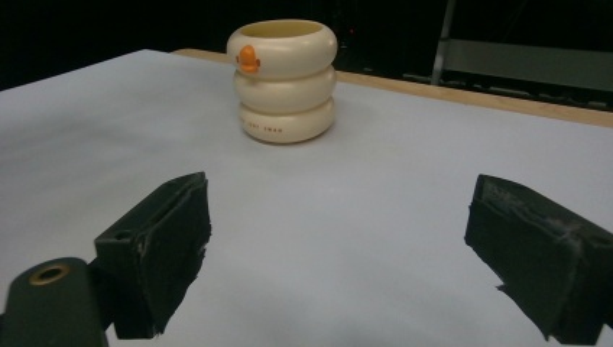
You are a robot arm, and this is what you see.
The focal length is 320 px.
Say the depth of the cup at [285, 80]. Use a full sentence.
Answer: In camera coordinates, the cup at [285, 80] has a depth of 273 millimetres.
Depth estimate for the surface at [354, 234], please. Use a full sentence.
Answer: The camera's distance to the surface at [354, 234] comes out to 213 millimetres.
Tell me the distance between the surface at [366, 100] and the cup at [285, 80]. Use a full sentence.
Answer: The real-world distance between the surface at [366, 100] and the cup at [285, 80] is approximately 153 millimetres.
Which is the more faraway one, the surface at [412, 16] or the surface at [207, 297]? Use a full sentence.
Answer: Of the surface at [412, 16] and the surface at [207, 297], the one sitting further away is the surface at [412, 16].
